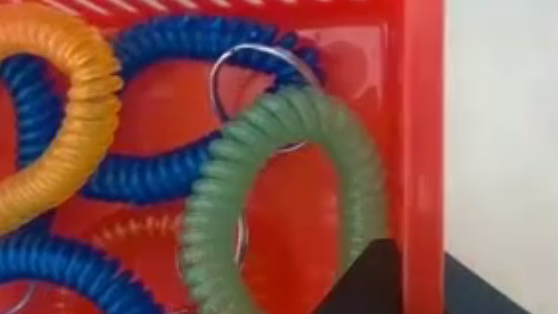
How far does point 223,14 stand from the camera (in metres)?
0.18

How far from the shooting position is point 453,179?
0.849 feet

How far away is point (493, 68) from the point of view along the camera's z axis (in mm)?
263

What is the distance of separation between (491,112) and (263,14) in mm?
125

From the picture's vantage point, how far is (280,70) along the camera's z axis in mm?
173

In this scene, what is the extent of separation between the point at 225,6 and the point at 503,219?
0.467 ft

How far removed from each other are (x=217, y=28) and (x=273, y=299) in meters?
0.08

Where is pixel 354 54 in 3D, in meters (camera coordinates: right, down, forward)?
(0.021, -0.028, 0.178)

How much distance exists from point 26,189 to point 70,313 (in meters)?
0.05

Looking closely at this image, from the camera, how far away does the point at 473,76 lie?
265 millimetres

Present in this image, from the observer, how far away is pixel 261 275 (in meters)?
0.18

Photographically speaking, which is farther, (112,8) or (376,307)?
(112,8)

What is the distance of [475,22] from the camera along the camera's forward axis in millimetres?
270

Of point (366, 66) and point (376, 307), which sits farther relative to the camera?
point (366, 66)

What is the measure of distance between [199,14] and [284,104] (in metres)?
0.05

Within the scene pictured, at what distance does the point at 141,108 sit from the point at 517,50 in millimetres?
158

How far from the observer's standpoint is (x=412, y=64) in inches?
3.32

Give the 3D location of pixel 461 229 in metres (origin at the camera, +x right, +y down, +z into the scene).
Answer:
(0.074, 0.029, 0.253)

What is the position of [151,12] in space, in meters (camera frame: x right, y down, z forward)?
(-0.035, -0.040, 0.184)

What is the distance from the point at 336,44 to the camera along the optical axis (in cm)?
18.0
